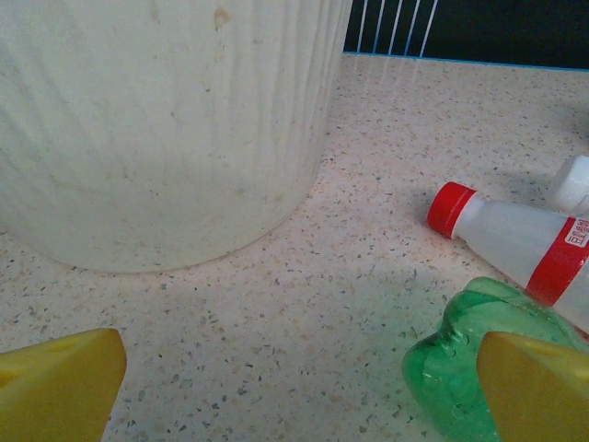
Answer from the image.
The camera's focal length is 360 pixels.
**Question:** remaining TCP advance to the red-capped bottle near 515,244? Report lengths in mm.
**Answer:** 89

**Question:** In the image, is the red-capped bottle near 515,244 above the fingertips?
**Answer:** yes

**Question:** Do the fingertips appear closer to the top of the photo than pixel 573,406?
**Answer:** yes

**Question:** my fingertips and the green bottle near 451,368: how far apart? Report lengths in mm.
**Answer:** 63

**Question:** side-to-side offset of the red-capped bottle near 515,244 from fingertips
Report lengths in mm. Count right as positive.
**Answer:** 109

